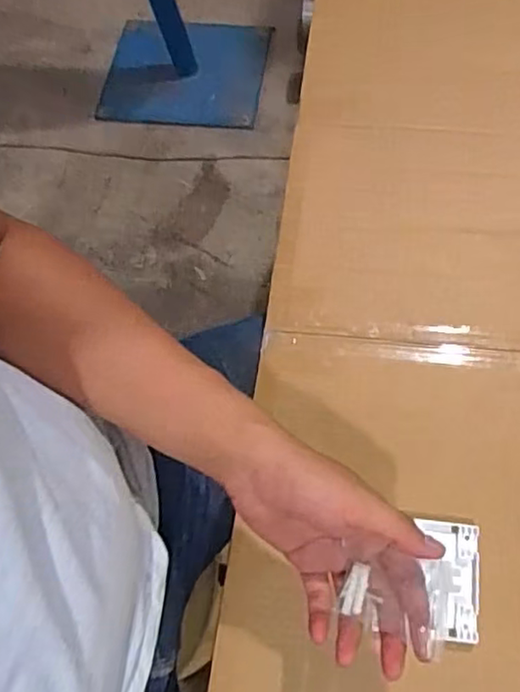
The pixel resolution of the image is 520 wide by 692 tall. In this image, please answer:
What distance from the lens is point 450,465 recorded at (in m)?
0.572

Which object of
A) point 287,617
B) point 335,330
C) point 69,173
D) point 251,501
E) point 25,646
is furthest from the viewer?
point 69,173

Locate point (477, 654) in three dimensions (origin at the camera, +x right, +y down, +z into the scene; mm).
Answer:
(186, 246, 525)

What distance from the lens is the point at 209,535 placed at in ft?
1.998

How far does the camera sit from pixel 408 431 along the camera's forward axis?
1.911 ft

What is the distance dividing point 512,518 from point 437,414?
0.366 feet

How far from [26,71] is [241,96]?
63.4 centimetres

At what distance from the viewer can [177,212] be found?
5.012 ft

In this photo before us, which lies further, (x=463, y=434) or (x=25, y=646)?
(x=463, y=434)

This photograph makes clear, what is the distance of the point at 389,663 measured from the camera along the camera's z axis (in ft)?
1.315

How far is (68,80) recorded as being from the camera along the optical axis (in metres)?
1.748

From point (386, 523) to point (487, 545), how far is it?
209mm

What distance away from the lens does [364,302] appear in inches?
24.29

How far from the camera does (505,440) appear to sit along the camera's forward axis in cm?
56.4

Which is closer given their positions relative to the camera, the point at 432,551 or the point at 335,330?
the point at 432,551

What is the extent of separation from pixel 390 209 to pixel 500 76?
0.774 feet

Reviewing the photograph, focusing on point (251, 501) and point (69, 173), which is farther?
point (69, 173)

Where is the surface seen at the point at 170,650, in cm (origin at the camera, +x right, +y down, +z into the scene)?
(-6.2, 23.3, 54.7)

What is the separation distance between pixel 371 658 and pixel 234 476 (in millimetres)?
224

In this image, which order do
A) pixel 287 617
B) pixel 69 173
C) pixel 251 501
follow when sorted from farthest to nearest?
pixel 69 173, pixel 287 617, pixel 251 501

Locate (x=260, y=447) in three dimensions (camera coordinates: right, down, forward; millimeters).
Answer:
(6, 62, 422)

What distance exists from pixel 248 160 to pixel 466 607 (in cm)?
123.6

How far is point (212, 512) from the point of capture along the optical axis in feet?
1.975
